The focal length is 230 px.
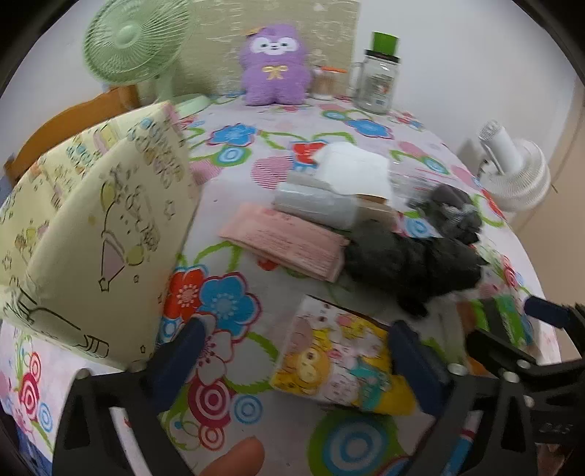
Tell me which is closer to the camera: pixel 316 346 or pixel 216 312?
pixel 316 346

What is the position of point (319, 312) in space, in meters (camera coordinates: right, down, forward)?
(0.012, 0.029, 0.112)

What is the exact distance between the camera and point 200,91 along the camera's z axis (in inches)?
16.93

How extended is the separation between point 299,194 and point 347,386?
13.3 centimetres

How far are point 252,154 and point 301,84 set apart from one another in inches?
9.95

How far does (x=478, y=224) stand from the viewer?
15.4cm

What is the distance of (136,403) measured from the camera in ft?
0.14

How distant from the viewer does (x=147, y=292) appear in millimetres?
106

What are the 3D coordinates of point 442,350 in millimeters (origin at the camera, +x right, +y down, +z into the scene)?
(101, 65, 121)

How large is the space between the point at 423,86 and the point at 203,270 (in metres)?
0.70

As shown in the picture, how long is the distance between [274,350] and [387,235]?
0.10 m

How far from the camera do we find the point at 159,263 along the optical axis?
12.0 centimetres

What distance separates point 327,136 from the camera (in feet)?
0.94

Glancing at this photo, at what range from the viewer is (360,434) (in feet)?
0.30

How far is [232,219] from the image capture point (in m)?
0.17

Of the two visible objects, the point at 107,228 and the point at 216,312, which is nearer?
the point at 107,228

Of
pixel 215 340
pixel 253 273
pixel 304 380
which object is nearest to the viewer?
pixel 304 380

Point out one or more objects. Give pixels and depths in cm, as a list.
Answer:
- pale plastic roll (318,205): 16.7 cm
